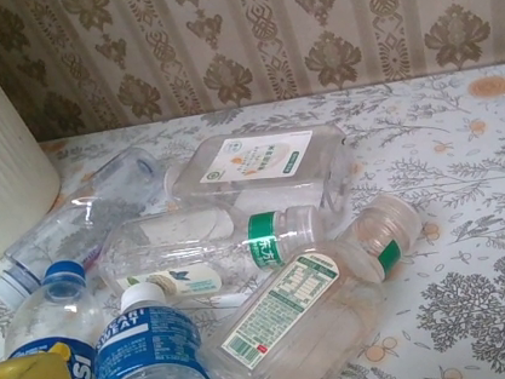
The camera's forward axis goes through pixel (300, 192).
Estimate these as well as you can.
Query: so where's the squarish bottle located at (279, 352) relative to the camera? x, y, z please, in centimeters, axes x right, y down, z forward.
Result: (-1.1, 8.2, 24.2)
